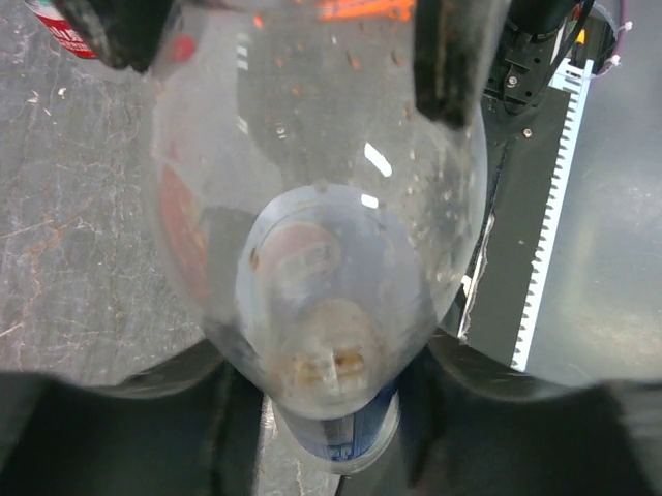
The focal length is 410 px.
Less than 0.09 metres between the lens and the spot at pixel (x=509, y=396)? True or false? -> true
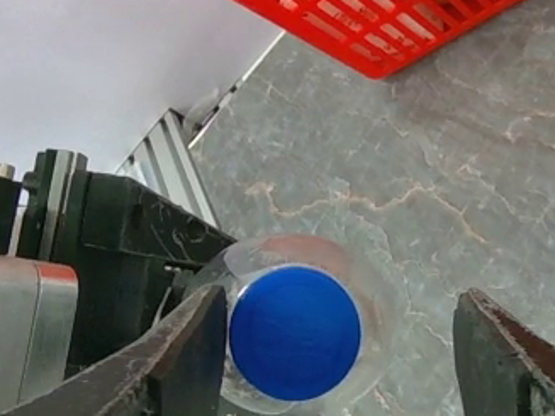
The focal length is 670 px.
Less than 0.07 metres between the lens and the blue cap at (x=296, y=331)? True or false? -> false
